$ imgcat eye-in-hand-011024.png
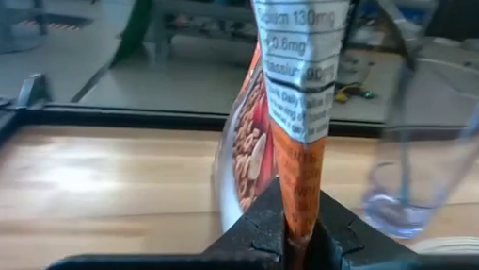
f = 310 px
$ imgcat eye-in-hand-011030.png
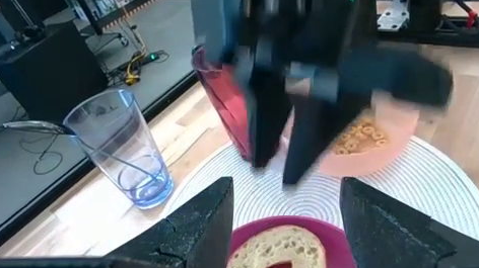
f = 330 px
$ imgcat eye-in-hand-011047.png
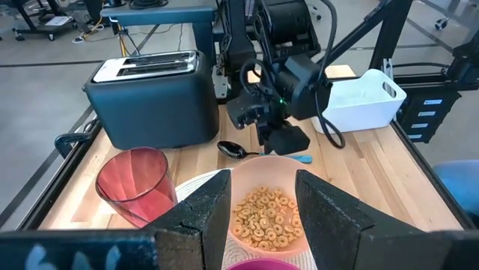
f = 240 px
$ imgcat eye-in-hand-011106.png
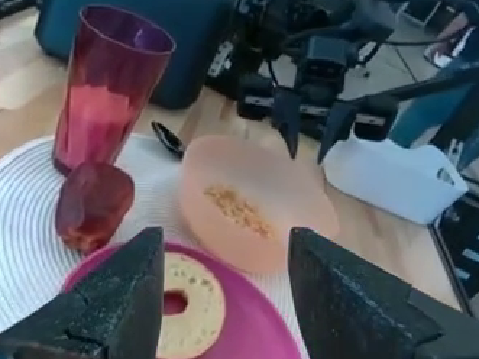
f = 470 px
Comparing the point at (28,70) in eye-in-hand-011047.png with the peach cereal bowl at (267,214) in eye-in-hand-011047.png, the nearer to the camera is the peach cereal bowl at (267,214) in eye-in-hand-011047.png.
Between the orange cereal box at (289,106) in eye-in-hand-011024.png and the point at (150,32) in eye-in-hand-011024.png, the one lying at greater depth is the point at (150,32) in eye-in-hand-011024.png.
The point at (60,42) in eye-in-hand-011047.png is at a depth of 3588mm.
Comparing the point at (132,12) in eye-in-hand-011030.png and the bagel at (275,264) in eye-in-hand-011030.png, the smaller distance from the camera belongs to the bagel at (275,264) in eye-in-hand-011030.png.
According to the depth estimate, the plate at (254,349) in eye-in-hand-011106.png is 393mm from the camera.
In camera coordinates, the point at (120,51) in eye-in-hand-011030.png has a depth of 3411mm.
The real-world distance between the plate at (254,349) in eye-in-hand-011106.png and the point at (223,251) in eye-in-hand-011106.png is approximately 102mm.
